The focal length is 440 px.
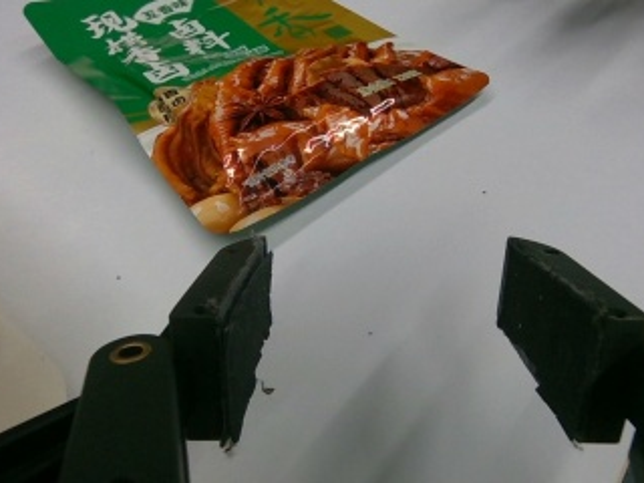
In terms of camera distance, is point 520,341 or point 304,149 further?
point 304,149

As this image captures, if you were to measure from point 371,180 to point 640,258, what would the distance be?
0.112 metres

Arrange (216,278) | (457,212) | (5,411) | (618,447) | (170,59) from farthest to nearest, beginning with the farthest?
1. (170,59)
2. (457,212)
3. (5,411)
4. (618,447)
5. (216,278)

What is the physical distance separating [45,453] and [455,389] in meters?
0.111

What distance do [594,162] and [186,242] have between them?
18.4cm

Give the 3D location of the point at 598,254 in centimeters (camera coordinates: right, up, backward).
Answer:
(10.7, -0.5, -16.2)

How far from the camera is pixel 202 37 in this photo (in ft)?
0.883

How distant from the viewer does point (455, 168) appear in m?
0.196

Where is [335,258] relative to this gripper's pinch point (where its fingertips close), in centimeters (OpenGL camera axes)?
(-1.1, 0.1, -6.0)

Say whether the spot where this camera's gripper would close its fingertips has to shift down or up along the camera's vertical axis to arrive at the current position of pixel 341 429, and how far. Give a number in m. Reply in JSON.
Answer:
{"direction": "down", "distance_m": 0.050}

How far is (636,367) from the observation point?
0.067m

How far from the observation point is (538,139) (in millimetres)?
203

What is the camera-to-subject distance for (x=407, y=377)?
0.141m

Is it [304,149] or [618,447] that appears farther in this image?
[304,149]

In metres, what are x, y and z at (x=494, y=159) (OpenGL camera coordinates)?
(0.080, 0.038, -0.197)

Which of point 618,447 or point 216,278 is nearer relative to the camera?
point 216,278

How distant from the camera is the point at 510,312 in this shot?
3.80 inches

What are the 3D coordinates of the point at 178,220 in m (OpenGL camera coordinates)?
(-0.062, 0.009, -0.192)

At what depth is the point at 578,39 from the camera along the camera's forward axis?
0.829 ft

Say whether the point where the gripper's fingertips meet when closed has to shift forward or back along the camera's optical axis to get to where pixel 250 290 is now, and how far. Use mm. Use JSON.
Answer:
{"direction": "back", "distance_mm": 29}

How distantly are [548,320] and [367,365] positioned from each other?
2.93 inches

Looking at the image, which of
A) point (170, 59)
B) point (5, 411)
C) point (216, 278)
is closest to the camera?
point (216, 278)

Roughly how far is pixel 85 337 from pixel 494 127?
0.199 meters

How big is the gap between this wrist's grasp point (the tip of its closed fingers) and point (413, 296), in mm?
51

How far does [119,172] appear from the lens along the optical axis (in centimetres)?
21.4

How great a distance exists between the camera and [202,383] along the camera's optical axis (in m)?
0.071

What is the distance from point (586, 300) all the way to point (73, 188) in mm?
215
